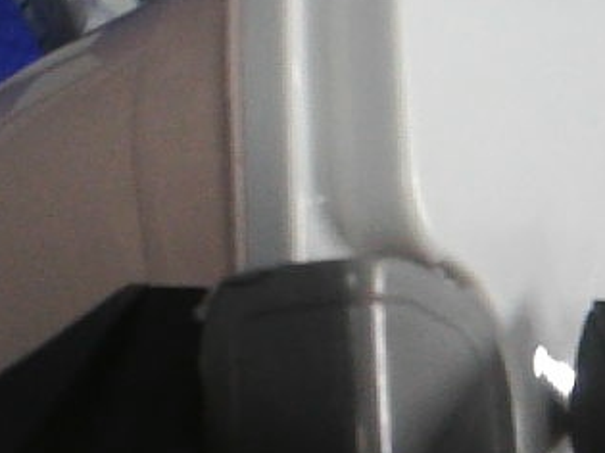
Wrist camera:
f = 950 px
Q: The white lid at <567, 29>: less than 0.095 m from camera? Format: JSON
A: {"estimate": false}
Q: For this image, determine the depth of the grey latch at <354, 432>. Give it in metres. Roughly is fine. Format: JSON
A: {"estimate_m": 0.10}
Q: Measure how much further back the spot at <110, 54> is relative to the spot at <450, 20>. Give it in metres. Roughly is fine. Format: JSON
A: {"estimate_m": 0.03}
Q: Could you estimate how far the spot at <602, 405> is from the camera, in metres? Roughly is fine. Format: JSON
A: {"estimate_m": 0.10}
Q: Please tell me the depth of the spot at <0, 144> as seen from the camera. Give it in metres. Roughly is fine. Format: JSON
A: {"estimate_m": 0.19}
Q: What is the distance between the camera and the spot at <289, 129>, in metres? Roughly is fine. Format: JSON
A: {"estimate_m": 0.12}
Q: How far back from the lens is the spot at <219, 350>, in metres? Roughly is fine. Format: JSON
A: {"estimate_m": 0.10}
